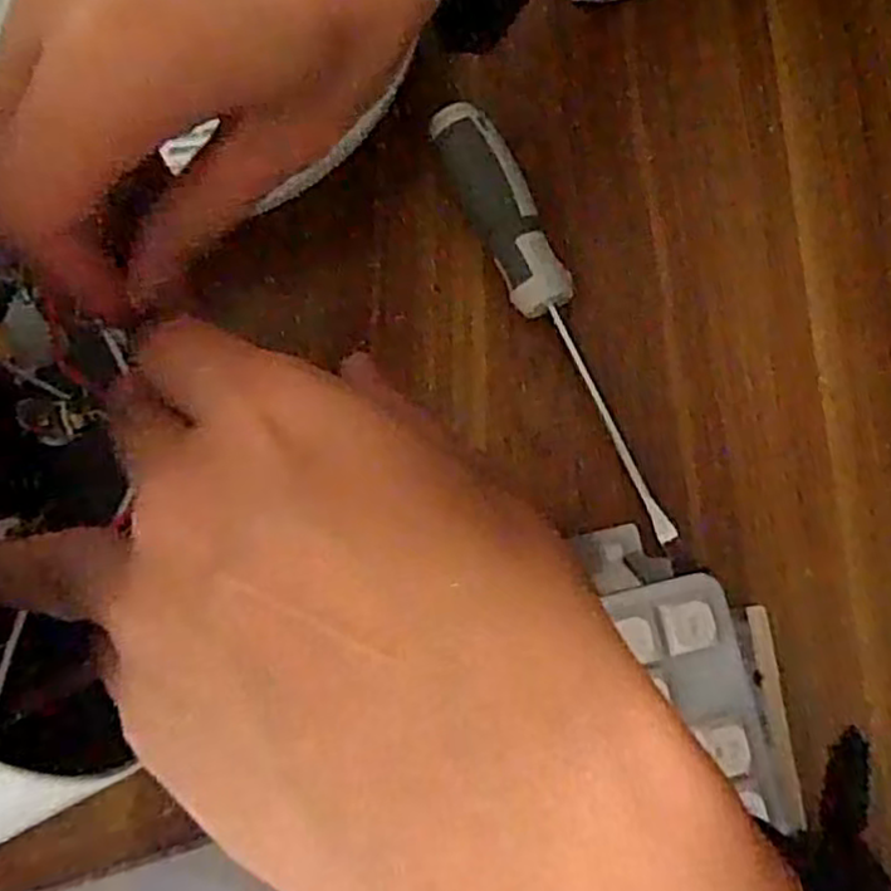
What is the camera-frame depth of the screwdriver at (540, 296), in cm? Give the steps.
Opposite edges: (448, 104), (673, 552)
Physical size across the view ≈ 18.7 cm
Apparent size = sqrt((673 - 448)^2 + (552 - 104)^2) = 501 px
Focal length ≈ 870 px
Distance from the camera = focal length * physical size / apparent size = 870 * 18.7 / 501 = 32.5 cm
